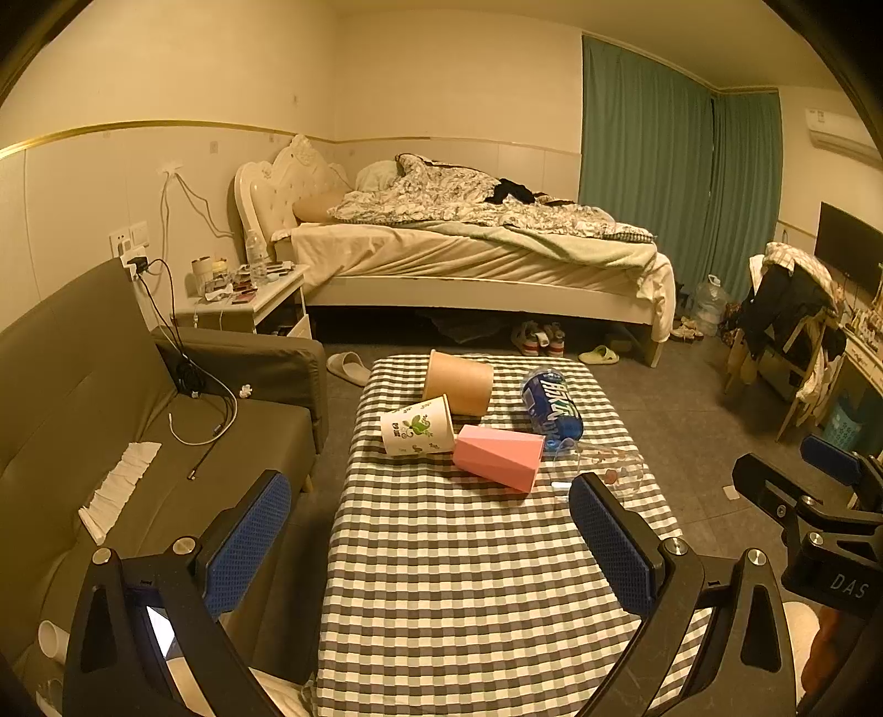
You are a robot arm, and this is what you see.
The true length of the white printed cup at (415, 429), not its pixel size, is 81 millimeters.
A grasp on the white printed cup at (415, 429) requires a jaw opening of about 56 millimeters.
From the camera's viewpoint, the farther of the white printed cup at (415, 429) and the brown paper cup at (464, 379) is the brown paper cup.
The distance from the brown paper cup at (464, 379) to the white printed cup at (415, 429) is 99 millimeters.
